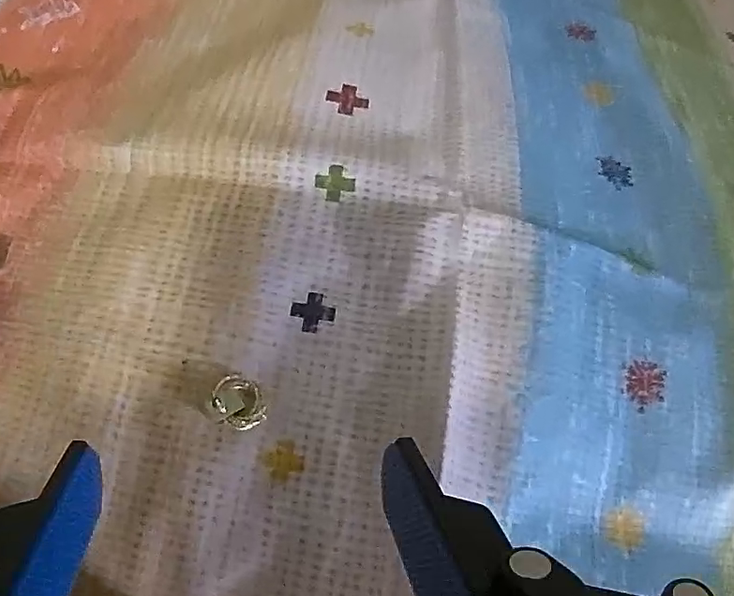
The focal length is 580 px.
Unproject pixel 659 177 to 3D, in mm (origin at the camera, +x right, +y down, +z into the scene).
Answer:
(160, -64, 279)

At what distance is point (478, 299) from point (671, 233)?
12.4cm

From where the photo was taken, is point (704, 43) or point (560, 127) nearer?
point (560, 127)

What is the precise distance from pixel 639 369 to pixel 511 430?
2.66 inches

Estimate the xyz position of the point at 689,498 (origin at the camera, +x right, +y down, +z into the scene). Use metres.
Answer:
(0.135, 0.077, 0.199)

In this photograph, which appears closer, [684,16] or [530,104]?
[530,104]

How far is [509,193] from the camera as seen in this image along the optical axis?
0.818ft

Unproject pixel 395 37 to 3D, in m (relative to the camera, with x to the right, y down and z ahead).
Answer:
(0.020, -0.141, 0.293)

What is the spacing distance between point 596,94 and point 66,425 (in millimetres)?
314

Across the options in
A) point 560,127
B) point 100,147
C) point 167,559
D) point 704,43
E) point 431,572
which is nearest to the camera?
point 431,572

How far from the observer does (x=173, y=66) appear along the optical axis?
0.863ft

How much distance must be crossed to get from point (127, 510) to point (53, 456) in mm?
33

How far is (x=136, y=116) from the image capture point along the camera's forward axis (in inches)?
9.58

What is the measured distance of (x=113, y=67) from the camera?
0.261 meters

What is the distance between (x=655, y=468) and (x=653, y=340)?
2.11 inches

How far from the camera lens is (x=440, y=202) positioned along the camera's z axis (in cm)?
23.4

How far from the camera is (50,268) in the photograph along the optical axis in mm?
204

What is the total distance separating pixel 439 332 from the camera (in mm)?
210

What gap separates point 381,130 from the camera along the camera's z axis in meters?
0.255

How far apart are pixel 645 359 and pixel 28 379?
243 millimetres

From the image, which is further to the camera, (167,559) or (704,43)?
(704,43)

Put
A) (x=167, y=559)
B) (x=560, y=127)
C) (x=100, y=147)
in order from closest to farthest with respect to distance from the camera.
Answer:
(x=167, y=559) < (x=100, y=147) < (x=560, y=127)

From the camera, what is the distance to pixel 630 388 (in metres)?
0.215
